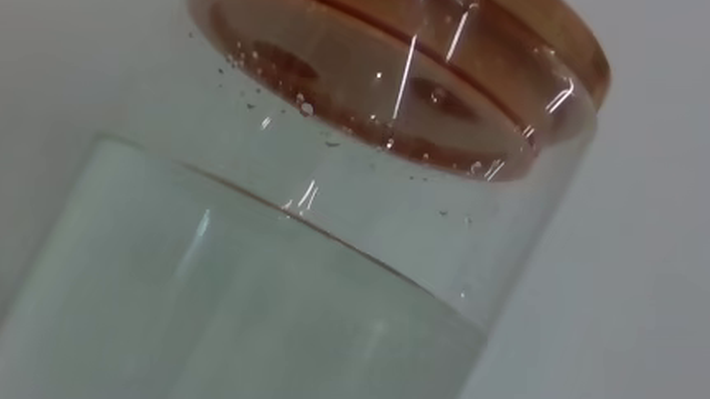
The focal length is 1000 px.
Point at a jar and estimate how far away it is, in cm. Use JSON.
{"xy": [335, 157], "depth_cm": 28.1}
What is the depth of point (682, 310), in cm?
64.7
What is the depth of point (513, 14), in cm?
27.6
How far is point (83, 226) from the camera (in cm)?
29.4
